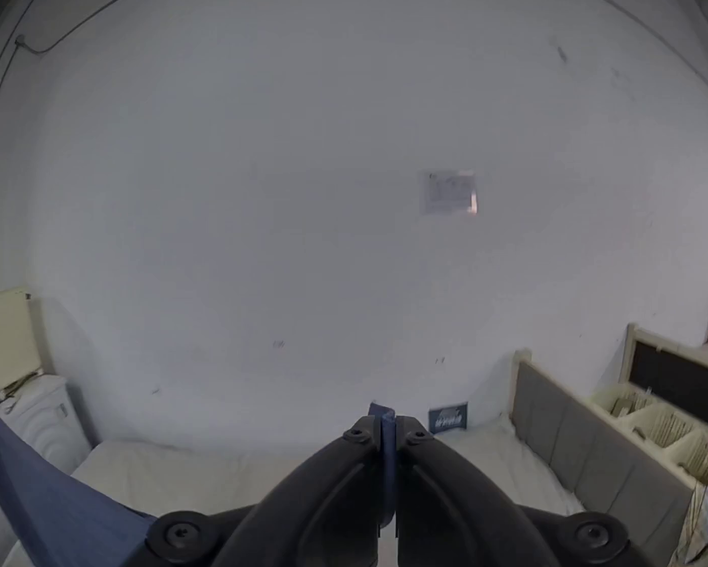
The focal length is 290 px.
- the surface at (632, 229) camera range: 100 centimeters
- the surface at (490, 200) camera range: 99 centimeters
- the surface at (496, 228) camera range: 100 centimeters
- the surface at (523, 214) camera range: 100 centimeters
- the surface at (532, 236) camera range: 101 centimeters
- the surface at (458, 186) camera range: 98 centimeters
